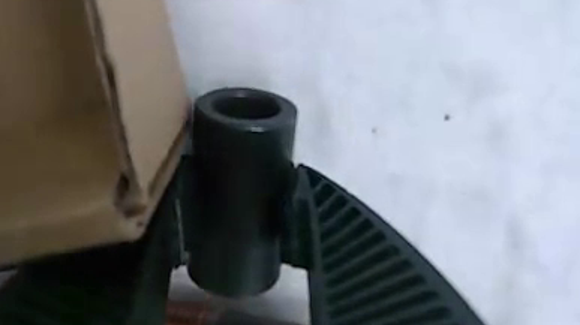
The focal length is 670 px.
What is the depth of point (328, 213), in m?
0.110
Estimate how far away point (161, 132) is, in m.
0.103
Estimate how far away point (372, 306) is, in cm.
8.8
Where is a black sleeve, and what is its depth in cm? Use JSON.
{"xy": [240, 186], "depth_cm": 11.4}
